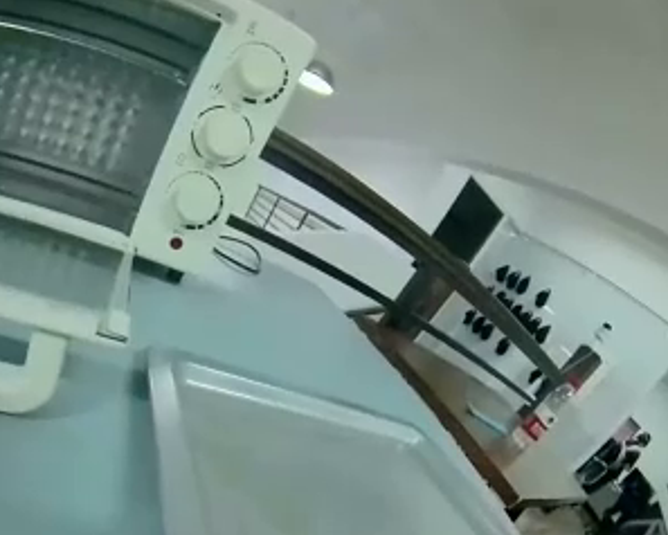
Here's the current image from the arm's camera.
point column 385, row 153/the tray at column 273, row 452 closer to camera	tray at column 273, row 452
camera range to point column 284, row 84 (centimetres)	30.6
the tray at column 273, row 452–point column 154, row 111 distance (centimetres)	48.8
